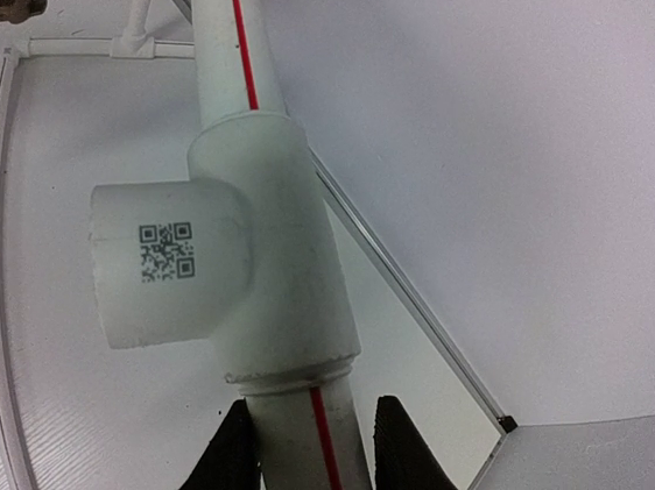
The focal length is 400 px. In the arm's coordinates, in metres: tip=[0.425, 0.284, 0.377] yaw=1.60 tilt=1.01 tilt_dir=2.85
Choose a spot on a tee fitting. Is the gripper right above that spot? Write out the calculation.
Tee fitting: at (252, 258)
Spot straight below the gripper: (328, 412)
Gap right in the image ≈ -0.028 m
Gap up in the image ≈ 0.032 m
Image right, in the arm's axes = (cos(yaw), sin(yaw)) = (cos(1.60), sin(1.60)) = (-0.029, 1.000)
Image up, in the arm's axes = (-sin(yaw), cos(yaw)) = (-1.000, -0.029)
Move = gap right * image right + gap up * image up = -0.028 * (-0.029, 1.000) + 0.032 * (-1.000, -0.029) = (-0.031, -0.029) m
New position = tip + move = (0.425, 0.284) + (-0.031, -0.029) = (0.394, 0.255) m
Distance to move = sqrt((-0.031)^2 + (-0.029)^2) = 0.042 m
Lined up (within 0.02 m)? 0.042 >= 0.02, so no
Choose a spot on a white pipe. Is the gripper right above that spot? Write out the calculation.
White pipe: at (305, 433)
Spot straight below the gripper: (328, 412)
Gap right in the image ≈ -0.013 m
Gap up in the image ≈ -0.004 m
Image right, in the arm's axes = (cos(yaw), sin(yaw)) = (cos(1.60), sin(1.60)) = (-0.029, 1.000)
Image up, in the arm's axes = (-sin(yaw), cos(yaw)) = (-1.000, -0.029)
Move = gap right * image right + gap up * image up = -0.013 * (-0.029, 1.000) + (-0.004) * (-1.000, -0.029) = (0.004, -0.013) m
New position = tip + move = (0.425, 0.284) + (0.004, -0.013) = (0.429, 0.271) m
Distance to move = sqrt(0.004^2 + (-0.013)^2) = 0.014 m
Lined up (within 0.02 m)? 0.014 < 0.02, so yes
